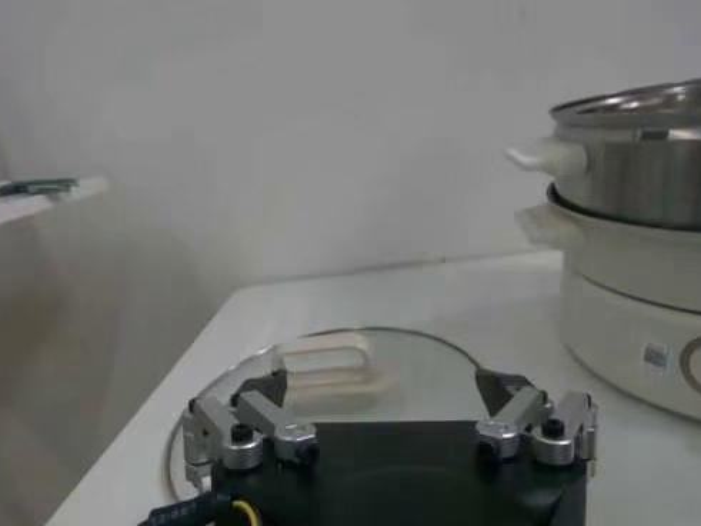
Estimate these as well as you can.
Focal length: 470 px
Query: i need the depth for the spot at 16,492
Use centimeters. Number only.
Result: 95.1
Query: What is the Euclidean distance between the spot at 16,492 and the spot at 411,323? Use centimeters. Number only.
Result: 94.1
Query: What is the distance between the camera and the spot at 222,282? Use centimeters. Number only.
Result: 75.7
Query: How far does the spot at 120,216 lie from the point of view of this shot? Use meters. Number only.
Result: 0.735
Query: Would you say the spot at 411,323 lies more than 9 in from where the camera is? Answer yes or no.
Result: yes
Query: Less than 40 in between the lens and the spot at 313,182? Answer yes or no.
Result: yes
